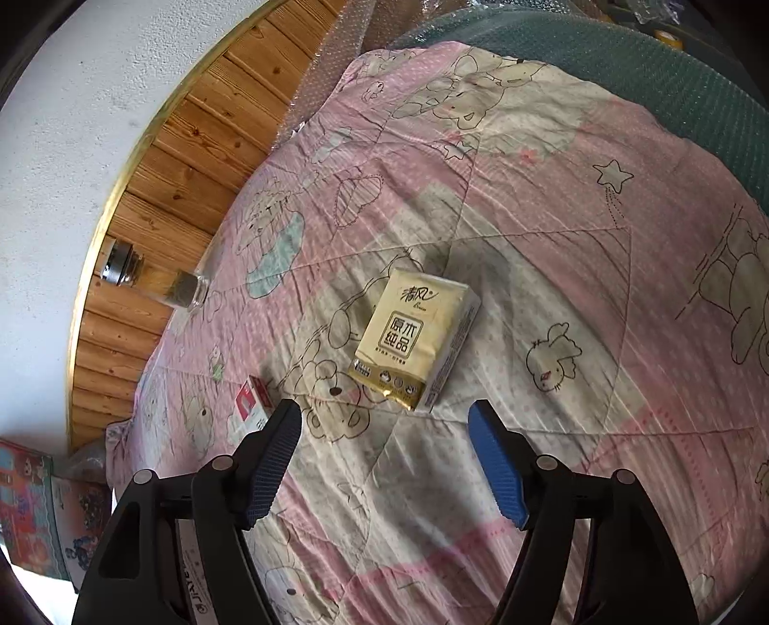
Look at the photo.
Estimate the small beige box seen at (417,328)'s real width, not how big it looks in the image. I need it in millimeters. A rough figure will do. 56 millimeters
